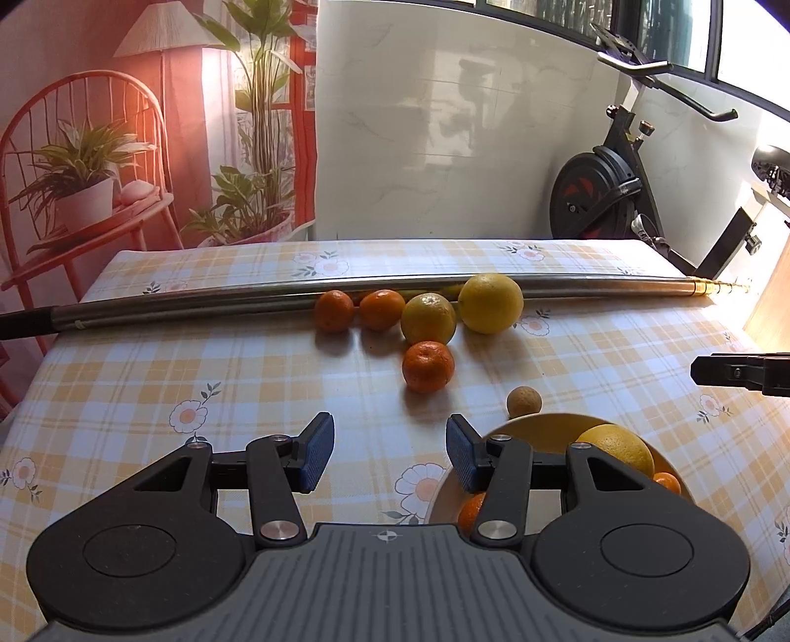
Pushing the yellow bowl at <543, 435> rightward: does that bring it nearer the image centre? no
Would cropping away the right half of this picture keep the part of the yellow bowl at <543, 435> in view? no
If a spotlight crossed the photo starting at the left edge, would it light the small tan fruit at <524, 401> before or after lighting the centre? after
